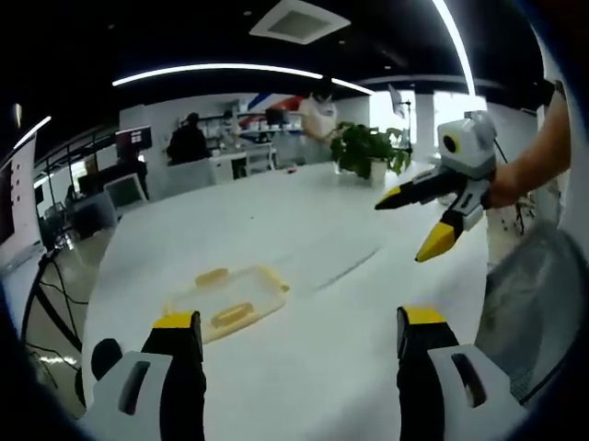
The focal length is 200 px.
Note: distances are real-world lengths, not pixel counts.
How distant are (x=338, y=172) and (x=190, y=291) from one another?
0.968 m

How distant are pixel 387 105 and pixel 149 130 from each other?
563.5 centimetres

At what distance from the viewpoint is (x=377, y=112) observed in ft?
15.568

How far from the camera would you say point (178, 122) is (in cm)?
353.1

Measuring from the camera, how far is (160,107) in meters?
3.131

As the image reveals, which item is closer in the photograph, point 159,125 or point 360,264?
point 360,264

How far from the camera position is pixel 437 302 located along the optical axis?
0.230 metres

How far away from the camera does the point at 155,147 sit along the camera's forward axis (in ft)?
11.021

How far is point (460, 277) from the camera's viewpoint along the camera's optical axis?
10.44 inches

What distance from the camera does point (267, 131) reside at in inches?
172.62

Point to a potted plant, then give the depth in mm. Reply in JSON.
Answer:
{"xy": [368, 152], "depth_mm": 734}

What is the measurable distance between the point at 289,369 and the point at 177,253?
1.190ft

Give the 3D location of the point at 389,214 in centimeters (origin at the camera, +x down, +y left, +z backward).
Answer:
(-1.9, -26.9, -54.0)

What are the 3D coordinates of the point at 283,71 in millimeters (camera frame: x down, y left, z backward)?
(-3380, 348, -3447)

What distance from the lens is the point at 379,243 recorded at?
0.403 m

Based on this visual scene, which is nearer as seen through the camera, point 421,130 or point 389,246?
point 389,246

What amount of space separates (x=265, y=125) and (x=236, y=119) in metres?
0.800

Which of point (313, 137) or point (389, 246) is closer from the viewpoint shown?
point (389, 246)
